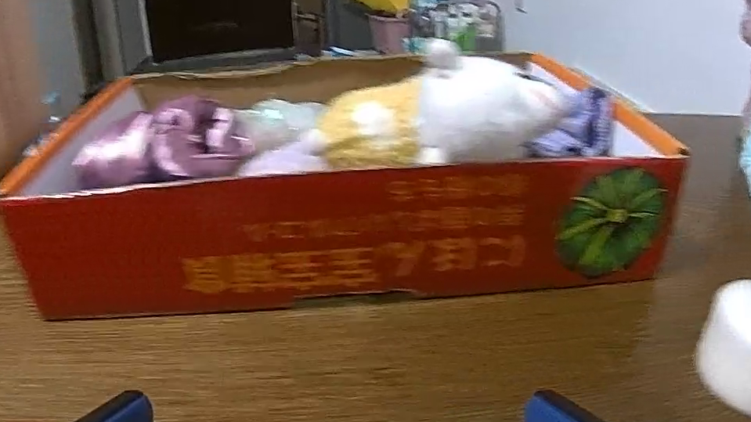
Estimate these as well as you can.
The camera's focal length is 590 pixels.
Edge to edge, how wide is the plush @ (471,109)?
Approximately 5.0 cm.

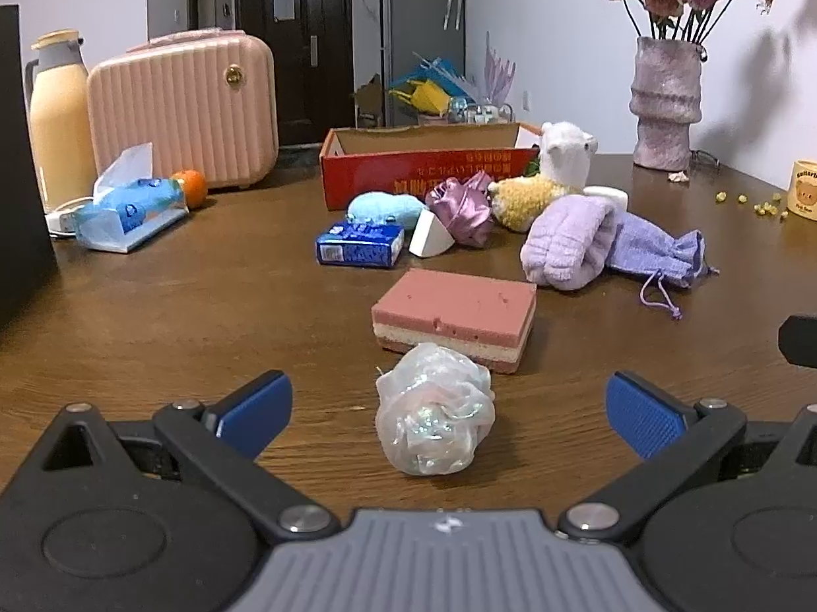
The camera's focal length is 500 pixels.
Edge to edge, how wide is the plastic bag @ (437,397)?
Approximately 5.2 cm.

